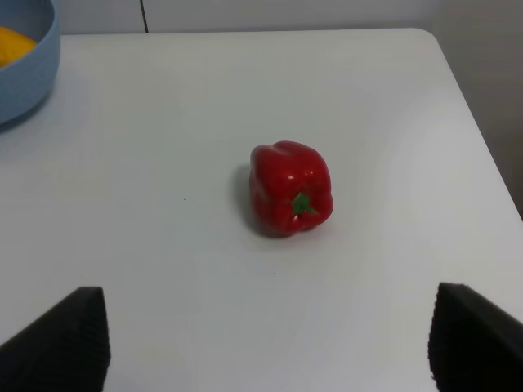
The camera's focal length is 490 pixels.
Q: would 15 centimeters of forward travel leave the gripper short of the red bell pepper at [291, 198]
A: Yes.
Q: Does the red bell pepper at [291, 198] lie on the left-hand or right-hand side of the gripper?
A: It's right for the red bell pepper at [291, 198].
